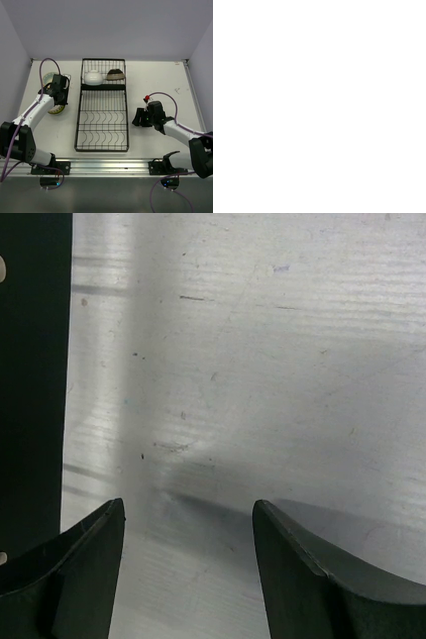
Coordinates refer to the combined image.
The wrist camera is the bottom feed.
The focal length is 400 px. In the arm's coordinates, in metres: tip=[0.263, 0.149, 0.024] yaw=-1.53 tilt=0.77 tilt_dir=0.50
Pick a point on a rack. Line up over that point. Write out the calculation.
Rack: at (7, 385)
Where the gripper would land: (200, 500)
Error right in the image ≈ -0.045 m
Error up in the image ≈ 0.047 m
Image right, in the arm's axes = (cos(yaw), sin(yaw)) = (cos(-1.53), sin(-1.53)) = (0.041, -0.999)
Image up, in the arm's axes = (-sin(yaw), cos(yaw)) = (0.999, 0.041)
Move = error right × image right + error up × image up = -0.045 × (0.041, -0.999) + 0.047 × (0.999, 0.041) = (0.045, 0.047) m
Target = tip + move = (0.263, 0.149) + (0.045, 0.047) = (0.308, 0.196) m
Distance to move = √(0.045² + 0.047²) = 0.065 m
Lined up to begin with (within 0.02 m)? 0.065 ≥ 0.02, so no
